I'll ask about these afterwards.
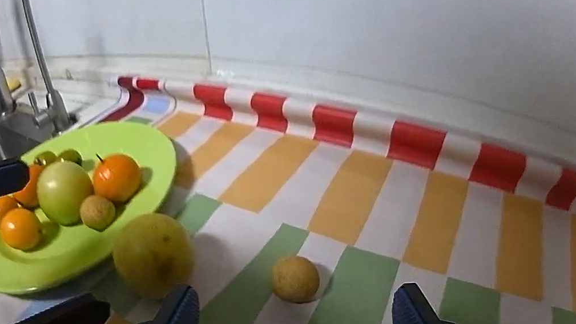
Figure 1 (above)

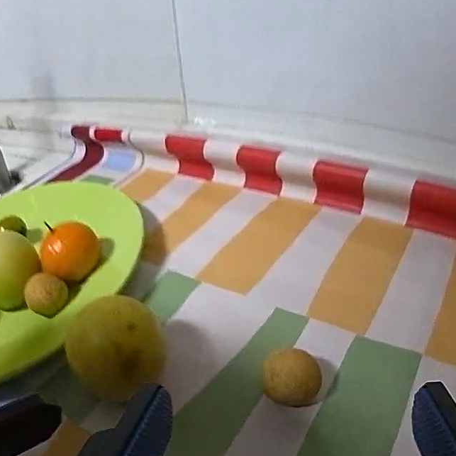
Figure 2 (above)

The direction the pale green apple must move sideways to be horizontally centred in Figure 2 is right.
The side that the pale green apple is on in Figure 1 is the left.
